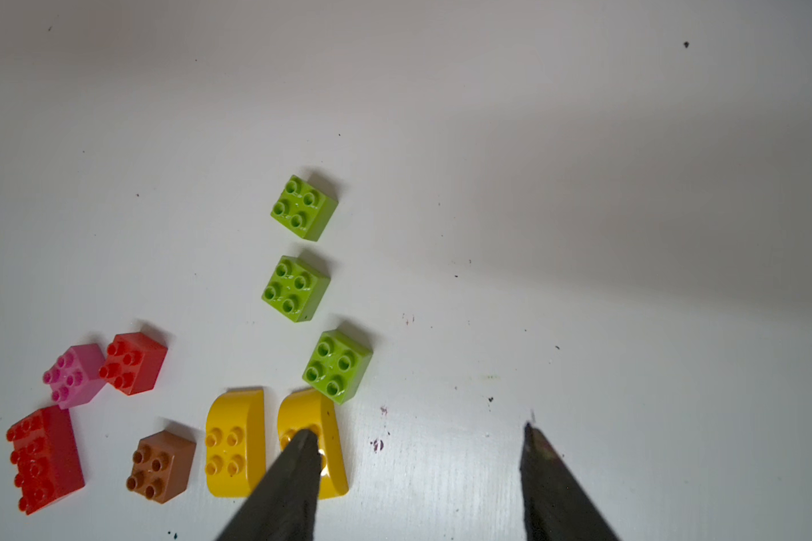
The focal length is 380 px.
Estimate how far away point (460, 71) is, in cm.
26.7
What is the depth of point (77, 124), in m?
0.342
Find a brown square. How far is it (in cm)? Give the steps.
Location: (157, 480)
Edge pixels: (133, 460), (189, 473)
Size in the image = √((189 - 133)² + (473 - 460)²) = 57 px
Actual size ≈ 3.9 cm
Depth = focal length × actual size / size in the image = 380 × 3.9 / 57 = 26.0 cm
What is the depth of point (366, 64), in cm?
28.5
